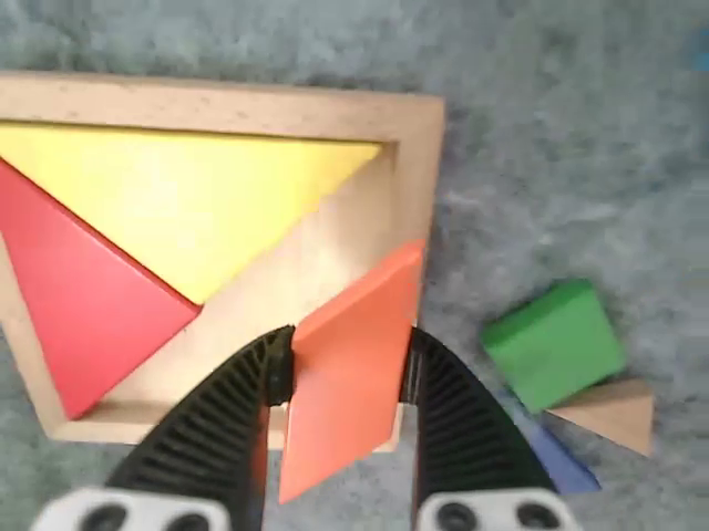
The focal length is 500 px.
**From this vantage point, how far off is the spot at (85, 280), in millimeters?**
136 millimeters

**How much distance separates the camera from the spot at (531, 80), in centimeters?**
12.2 centimeters

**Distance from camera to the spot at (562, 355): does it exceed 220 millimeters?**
Nope

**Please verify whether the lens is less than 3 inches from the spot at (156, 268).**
Nope

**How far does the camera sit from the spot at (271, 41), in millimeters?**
118 millimeters

